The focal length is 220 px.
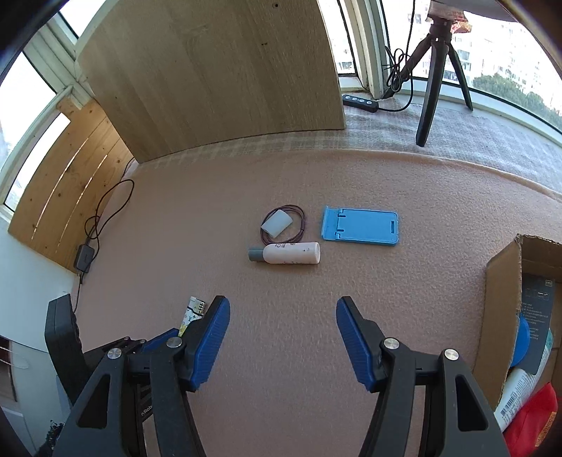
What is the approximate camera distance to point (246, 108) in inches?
11.51

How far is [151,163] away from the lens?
1.481 feet

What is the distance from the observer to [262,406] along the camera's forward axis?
0.163 m

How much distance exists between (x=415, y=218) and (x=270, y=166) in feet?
0.644

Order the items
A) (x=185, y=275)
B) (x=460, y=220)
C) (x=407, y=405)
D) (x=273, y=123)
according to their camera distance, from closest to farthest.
(x=407, y=405), (x=460, y=220), (x=185, y=275), (x=273, y=123)

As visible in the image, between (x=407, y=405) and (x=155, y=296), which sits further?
(x=155, y=296)

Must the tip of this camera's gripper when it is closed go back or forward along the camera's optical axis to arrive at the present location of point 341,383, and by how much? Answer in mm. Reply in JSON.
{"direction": "forward", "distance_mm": 24}

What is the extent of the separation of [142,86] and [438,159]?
0.515m

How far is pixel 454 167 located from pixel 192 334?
1.008ft

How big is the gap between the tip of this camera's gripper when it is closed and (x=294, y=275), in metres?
0.082

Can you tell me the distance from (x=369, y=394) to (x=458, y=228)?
0.596 ft

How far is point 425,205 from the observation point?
19.2cm

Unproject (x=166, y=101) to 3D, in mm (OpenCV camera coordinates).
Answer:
(-220, -271, 302)

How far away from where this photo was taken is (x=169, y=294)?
0.833ft

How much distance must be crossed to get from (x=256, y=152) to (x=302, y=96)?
11.4 cm

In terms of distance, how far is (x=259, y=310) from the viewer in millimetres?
207

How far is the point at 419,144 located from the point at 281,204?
0.675ft

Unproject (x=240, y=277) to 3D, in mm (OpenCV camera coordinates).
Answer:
(-44, 36, 229)

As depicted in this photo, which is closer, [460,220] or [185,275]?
[460,220]

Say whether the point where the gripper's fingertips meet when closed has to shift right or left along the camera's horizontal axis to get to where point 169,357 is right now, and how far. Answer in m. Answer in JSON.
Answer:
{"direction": "left", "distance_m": 0.042}

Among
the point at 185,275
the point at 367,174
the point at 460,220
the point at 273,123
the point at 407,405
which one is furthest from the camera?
the point at 273,123

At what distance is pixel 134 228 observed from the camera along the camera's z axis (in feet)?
1.160

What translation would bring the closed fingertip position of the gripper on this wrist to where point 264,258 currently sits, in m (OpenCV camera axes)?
(-0.018, -0.022, 0.086)

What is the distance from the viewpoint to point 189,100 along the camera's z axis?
0.972 ft

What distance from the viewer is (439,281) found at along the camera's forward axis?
0.522 feet

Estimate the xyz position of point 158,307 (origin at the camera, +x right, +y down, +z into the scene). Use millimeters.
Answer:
(-167, 86, 252)
